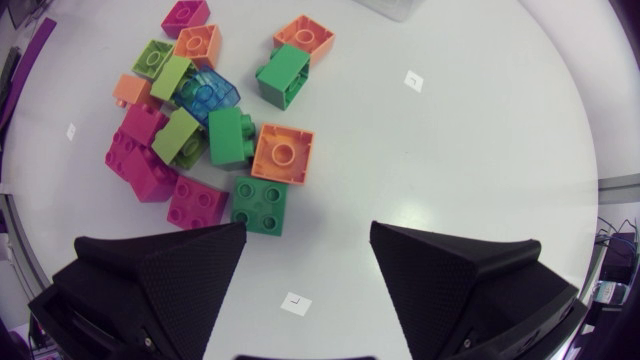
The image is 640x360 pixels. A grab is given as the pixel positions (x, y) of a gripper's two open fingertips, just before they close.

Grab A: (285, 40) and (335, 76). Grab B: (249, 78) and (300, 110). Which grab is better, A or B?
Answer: B

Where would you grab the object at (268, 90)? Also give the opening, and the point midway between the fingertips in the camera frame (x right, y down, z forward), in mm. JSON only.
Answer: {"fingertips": [[256, 67], [310, 99]], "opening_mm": 47, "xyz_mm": [-19, -59, 148]}

